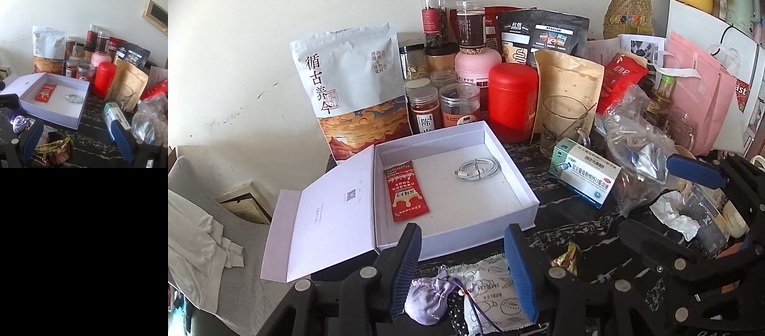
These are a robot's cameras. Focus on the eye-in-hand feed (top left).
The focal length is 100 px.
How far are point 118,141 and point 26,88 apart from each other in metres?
0.39

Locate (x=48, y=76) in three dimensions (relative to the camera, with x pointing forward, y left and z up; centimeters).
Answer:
(49.2, 17.7, 4.2)

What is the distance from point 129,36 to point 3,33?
3.376 feet

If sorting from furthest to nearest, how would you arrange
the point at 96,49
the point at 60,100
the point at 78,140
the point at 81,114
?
the point at 96,49
the point at 60,100
the point at 81,114
the point at 78,140

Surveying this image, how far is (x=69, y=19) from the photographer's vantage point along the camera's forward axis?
1.765 ft

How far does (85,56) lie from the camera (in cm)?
56.3

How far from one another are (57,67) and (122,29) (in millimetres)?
437

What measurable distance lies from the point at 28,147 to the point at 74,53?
54.8cm

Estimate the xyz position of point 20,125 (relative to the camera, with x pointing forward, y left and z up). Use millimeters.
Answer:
(240, 189, -123)

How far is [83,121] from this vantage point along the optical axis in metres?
0.35

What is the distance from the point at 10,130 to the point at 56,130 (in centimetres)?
16.7

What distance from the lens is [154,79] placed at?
423 mm

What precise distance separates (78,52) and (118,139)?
21.16 inches

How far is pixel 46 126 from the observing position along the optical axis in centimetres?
27.6

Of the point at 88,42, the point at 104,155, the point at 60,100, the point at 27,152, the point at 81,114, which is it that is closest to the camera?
the point at 27,152

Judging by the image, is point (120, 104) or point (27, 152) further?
point (120, 104)

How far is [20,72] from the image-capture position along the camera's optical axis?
2.643ft

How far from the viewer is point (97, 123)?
350 millimetres

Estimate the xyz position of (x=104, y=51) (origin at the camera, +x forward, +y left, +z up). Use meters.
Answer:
(0.479, -0.101, 0.160)

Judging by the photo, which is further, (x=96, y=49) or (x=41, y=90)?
(x=96, y=49)

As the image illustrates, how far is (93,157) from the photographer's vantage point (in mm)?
238

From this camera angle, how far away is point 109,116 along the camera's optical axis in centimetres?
32.3

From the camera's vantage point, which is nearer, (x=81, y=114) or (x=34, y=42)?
(x=81, y=114)
